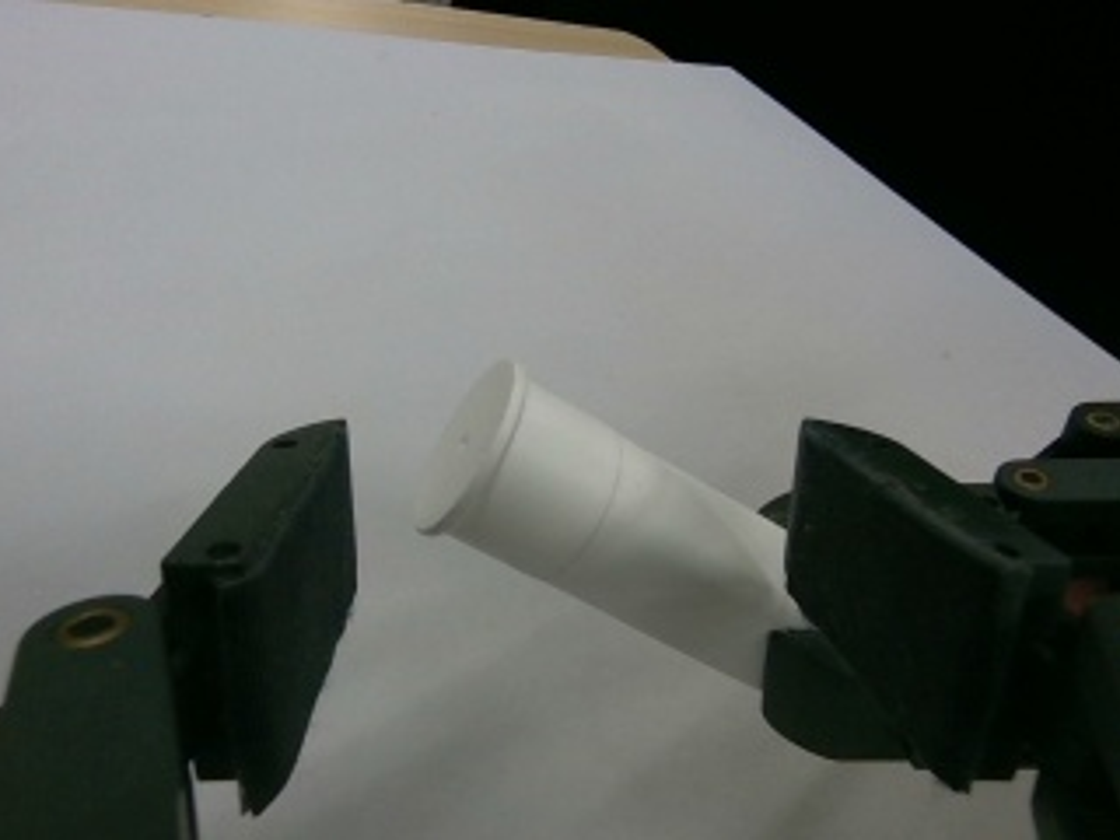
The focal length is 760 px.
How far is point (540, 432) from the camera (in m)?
0.100
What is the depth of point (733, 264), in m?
0.353
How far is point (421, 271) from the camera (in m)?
0.262
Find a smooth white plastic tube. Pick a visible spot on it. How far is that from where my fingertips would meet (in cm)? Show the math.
Where the fingertips would meet: pixel (574, 471), depth: about 11.4 cm
Smooth white plastic tube: pixel (544, 488), depth: about 10.0 cm
Forward = object depth - fingertip depth = 10.0 - 11.4 = -1.4 cm
Right of the fingertips: about -0.5 cm
Down from the fingertips: about 0.1 cm
Straight-line distance = sqrt(forward^2 + right^2 + down^2) = sqrt((-1.4)^2 + (-0.5)^2 + 0.1^2) = 1.5 cm
